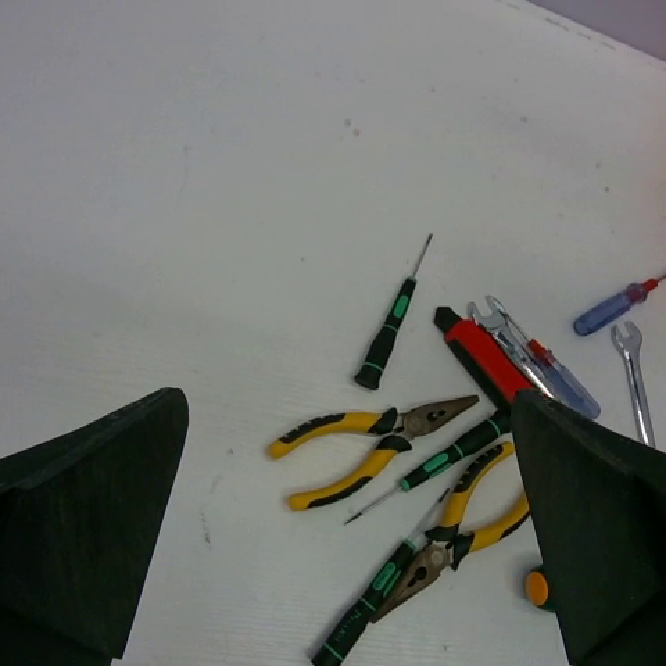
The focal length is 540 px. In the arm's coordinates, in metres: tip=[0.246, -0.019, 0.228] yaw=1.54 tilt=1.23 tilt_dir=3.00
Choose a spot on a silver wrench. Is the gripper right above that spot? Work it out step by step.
Silver wrench: at (629, 343)
Going straight down, the gripper lands at: (254, 473)
Error right in the picture ≈ 0.322 m
Error up in the picture ≈ 0.121 m
Picture right, in the arm's axes = (cos(yaw), sin(yaw)) = (cos(1.54), sin(1.54)) = (0.031, 1.000)
Picture up, in the arm's axes = (-sin(yaw), cos(yaw)) = (-1.000, 0.031)
Move = error right × picture right + error up × picture up = 0.322 × (0.031, 1.000) + 0.121 × (-1.000, 0.031) = (-0.111, 0.326) m
Target = tip + move = (0.246, -0.019) + (-0.111, 0.326) = (0.135, 0.307) m
Length of the move = √((-0.111)² + 0.326²) = 0.344 m
Lined up (within 0.02 m)? 0.344 ≥ 0.02, so no
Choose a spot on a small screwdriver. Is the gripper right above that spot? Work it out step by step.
Small screwdriver: at (604, 312)
Going straight down, the gripper lands at: (254, 473)
Error right in the picture ≈ 0.291 m
Error up in the picture ≈ 0.143 m
Picture right, in the arm's axes = (cos(yaw), sin(yaw)) = (cos(1.54), sin(1.54)) = (0.031, 1.000)
Picture up, in the arm's axes = (-sin(yaw), cos(yaw)) = (-1.000, 0.031)
Move = error right × picture right + error up × picture up = 0.291 × (0.031, 1.000) + 0.143 × (-1.000, 0.031) = (-0.134, 0.295) m
Target = tip + move = (0.246, -0.019) + (-0.134, 0.295) = (0.112, 0.276) m
Length of the move = √((-0.134)² + 0.295²) = 0.324 m
Lined up (within 0.02 m)? 0.324 ≥ 0.02, so no
